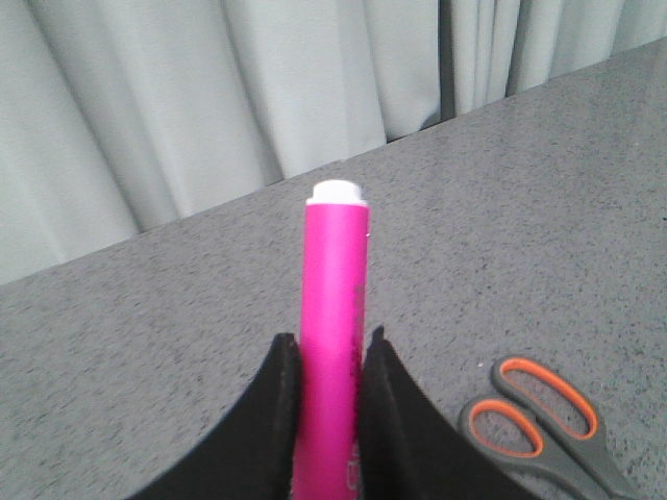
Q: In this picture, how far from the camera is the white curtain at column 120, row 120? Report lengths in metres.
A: 0.449
